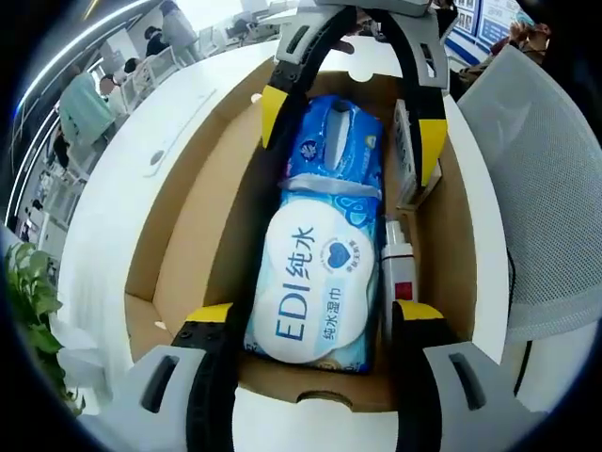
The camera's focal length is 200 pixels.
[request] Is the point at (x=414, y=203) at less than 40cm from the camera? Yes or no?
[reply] Yes
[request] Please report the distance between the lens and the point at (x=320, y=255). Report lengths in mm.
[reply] 124mm
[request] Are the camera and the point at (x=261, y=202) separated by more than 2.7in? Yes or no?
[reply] Yes
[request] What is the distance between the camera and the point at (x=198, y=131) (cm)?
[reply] 24cm
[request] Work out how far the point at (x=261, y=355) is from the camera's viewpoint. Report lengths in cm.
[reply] 11cm
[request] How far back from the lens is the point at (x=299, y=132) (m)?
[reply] 0.19m
